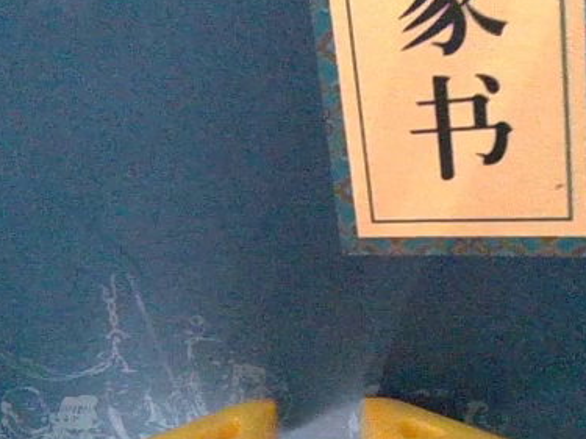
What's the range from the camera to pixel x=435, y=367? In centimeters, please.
8.5 centimeters.
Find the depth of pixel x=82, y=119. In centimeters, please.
9.3 centimeters.
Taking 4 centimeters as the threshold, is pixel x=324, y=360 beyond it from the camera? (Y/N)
Y.
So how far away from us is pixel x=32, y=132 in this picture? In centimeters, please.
9.7 centimeters.
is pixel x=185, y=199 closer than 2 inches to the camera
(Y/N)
N.
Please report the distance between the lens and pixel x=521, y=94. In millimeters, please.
70 millimeters.
